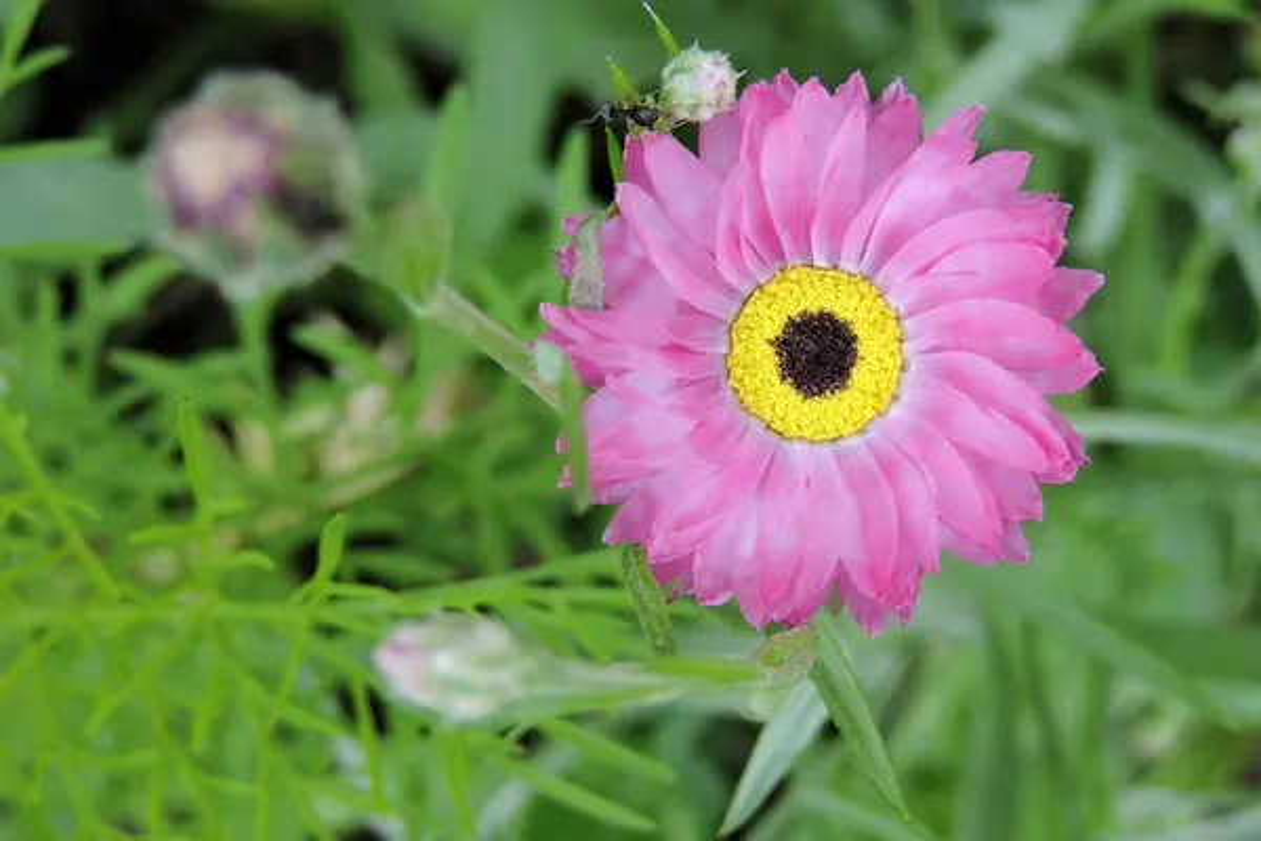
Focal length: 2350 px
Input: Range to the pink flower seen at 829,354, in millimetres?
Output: About 176 millimetres from the camera.
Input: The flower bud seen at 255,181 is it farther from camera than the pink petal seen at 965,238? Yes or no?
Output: Yes.
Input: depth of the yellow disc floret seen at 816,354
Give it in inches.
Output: Around 6.9 inches.
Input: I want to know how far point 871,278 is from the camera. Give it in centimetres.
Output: 17.7 centimetres.
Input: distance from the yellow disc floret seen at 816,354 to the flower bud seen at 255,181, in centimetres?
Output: 5.3 centimetres
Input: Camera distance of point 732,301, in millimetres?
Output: Around 175 millimetres.
